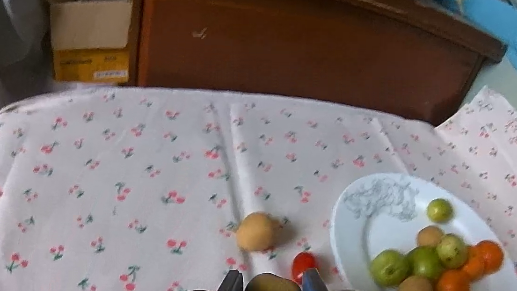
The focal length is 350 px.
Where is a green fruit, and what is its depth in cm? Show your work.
Pixel: (390, 266)
Endpoints: (375, 281), (403, 254)
Size in the image = √((403 - 375)² + (281 - 254)²) = 39 px
Actual size ≈ 2.7 cm
Depth = focal length × actual size / size in the image = 350 × 2.7 / 39 = 24.2 cm
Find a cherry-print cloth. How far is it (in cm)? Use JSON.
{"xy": [86, 198], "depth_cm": 23.8}
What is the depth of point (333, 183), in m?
0.323
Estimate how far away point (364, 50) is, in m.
0.372
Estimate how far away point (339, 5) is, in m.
0.325
